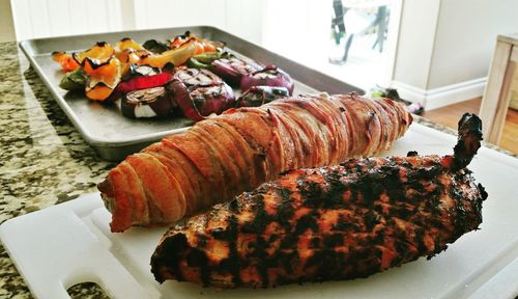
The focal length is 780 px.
The actual distance between the spot at (131, 167) and the roasted orange pepper at (171, 56) is close to 431 mm.
Judging by eye, the grilled onion slice at (147, 103) is 920 mm from the camera.
The range from the camera to the metal baking sheet is 906 mm.
The Euclidean distance from the metal baking sheet at (147, 132) to the grilled onion slice at (147, 103) measures 37 mm.
The depth at the roasted orange pepper at (171, 56) is 1109 mm.
The distance separating the spot at (66, 144) and the spot at (6, 195) is roughly 118 mm.
